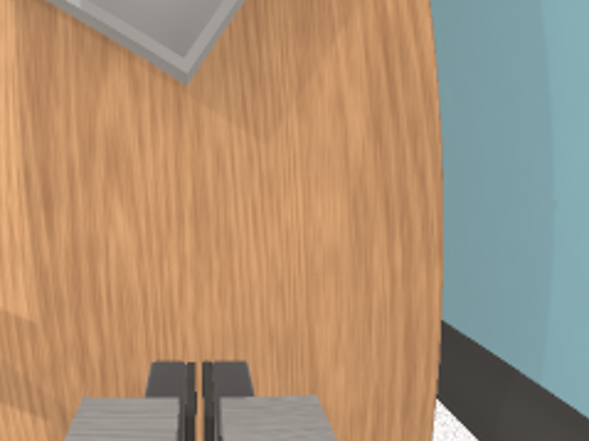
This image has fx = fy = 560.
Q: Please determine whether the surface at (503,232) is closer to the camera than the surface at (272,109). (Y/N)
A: N
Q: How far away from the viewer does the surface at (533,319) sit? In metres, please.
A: 0.781 m
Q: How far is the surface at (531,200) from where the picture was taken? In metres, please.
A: 0.780 m
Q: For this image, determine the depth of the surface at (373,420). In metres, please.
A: 0.333 m
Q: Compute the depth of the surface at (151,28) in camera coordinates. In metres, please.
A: 0.281 m
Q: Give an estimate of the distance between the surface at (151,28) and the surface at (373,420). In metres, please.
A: 0.264 m
